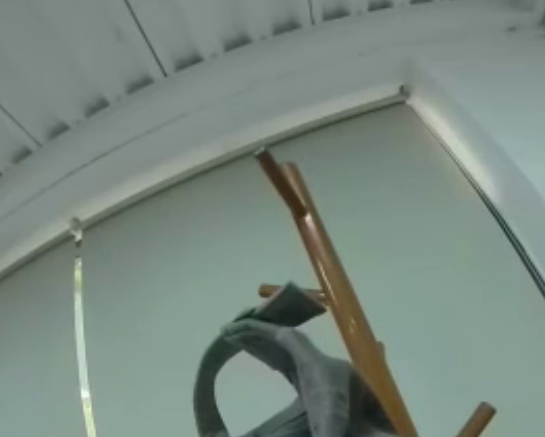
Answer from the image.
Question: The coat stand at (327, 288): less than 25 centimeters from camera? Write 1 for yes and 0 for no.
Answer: 0

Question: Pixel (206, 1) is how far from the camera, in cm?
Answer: 128.2

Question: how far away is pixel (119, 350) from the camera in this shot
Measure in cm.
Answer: 116.8

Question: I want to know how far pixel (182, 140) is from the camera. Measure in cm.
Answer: 147.9

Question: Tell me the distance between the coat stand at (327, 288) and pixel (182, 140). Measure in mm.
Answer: 1312

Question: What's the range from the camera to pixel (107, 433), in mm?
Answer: 1005

